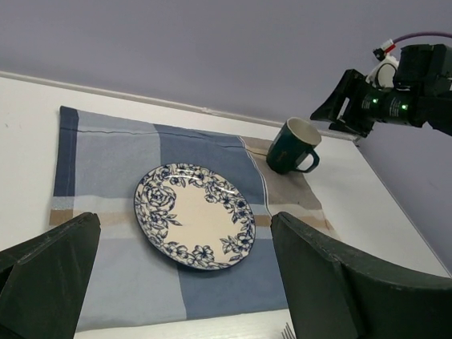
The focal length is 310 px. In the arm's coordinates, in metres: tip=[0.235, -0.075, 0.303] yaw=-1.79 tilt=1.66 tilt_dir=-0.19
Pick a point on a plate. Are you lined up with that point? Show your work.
Plate: pixel (195, 216)
Where the gripper would land if lowered straight down: below the image
Offset right in the image ≈ 0.107 m
Offset up in the image ≈ 0.240 m
Image right, in the arm's axes = (cos(yaw), sin(yaw)) = (cos(-1.79), sin(-1.79)) = (-0.217, -0.976)
Image up, in the arm's axes = (-sin(yaw), cos(yaw)) = (0.976, -0.217)
Move = offset right · image right + offset up · image up = 0.107 · (-0.217, -0.976) + 0.240 · (0.976, -0.217) = (0.211, -0.157) m
Target = tip + move = (0.235, -0.075) + (0.211, -0.157) = (0.446, -0.232) m
Distance to move = √(0.211² + (-0.157)²) = 0.263 m
Lined up (within 0.02 m)? 0.263 ≥ 0.02, so no
